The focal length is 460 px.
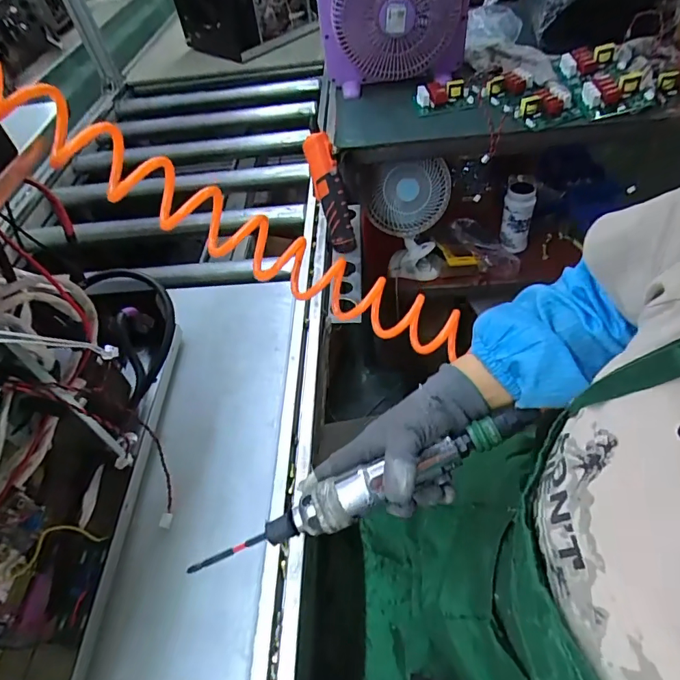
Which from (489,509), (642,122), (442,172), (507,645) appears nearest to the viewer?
(507,645)

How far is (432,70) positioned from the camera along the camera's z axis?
98.3 centimetres

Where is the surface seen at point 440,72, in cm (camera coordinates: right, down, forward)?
(22.5, -59.7, 100.2)

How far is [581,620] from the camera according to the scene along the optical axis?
23.3cm

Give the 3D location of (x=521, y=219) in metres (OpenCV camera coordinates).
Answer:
(0.457, -0.305, 1.148)

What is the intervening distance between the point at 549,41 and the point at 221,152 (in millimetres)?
770

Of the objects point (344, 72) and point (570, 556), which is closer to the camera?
point (570, 556)

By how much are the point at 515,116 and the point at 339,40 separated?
0.38 meters

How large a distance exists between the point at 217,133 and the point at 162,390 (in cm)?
77.3

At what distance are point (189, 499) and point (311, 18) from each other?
4.239ft

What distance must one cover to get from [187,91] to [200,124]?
0.13 metres

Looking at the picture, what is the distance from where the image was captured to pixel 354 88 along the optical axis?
1004 millimetres

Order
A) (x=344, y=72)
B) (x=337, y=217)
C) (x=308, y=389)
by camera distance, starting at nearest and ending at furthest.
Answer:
(x=308, y=389)
(x=337, y=217)
(x=344, y=72)

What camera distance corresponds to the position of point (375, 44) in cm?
90.7

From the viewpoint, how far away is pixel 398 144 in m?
0.87

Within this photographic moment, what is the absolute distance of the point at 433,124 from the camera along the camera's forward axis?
0.90 metres

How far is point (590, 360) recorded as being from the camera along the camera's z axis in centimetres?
38.9

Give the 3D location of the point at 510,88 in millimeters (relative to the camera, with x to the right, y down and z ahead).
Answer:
(354, -521, 933)

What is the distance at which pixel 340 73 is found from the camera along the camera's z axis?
0.98 metres

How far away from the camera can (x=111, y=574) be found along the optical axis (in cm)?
47.6

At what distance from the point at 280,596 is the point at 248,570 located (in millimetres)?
40

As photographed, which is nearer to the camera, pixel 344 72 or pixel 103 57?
pixel 344 72

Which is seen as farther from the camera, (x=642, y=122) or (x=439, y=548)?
(x=642, y=122)
